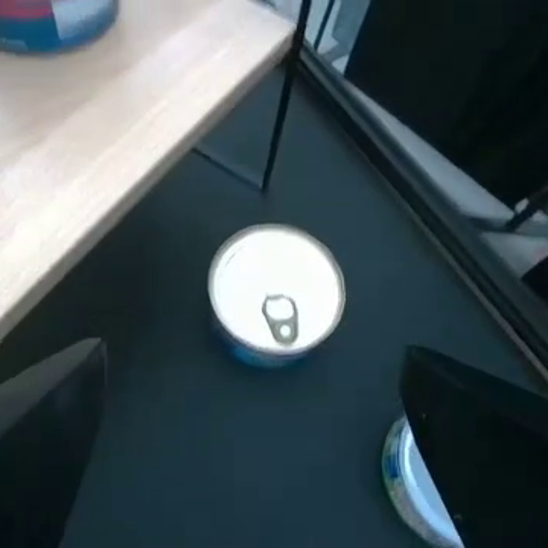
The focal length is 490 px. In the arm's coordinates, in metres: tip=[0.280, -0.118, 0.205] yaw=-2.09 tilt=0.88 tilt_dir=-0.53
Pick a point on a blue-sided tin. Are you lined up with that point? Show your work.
Blue-sided tin: at (276, 297)
Going straight down, the gripper lands at: (223, 483)
Offset right in the image ≈ 0.032 m
Offset up in the image ≈ 0.103 m
Image right, in the arm's axes = (cos(yaw), sin(yaw)) = (cos(-2.09), sin(-2.09)) = (-0.496, -0.868)
Image up, in the arm's axes = (-sin(yaw), cos(yaw)) = (0.868, -0.496)
Move = offset right * image right + offset up * image up = 0.032 * (-0.496, -0.868) + 0.103 * (0.868, -0.496) = (0.074, -0.079) m
Target = tip + move = (0.280, -0.118) + (0.074, -0.079) = (0.354, -0.197) m
Length of the move = sqrt(0.074^2 + (-0.079)^2) = 0.108 m
Lined up (within 0.02 m)? 0.108 >= 0.02, so no
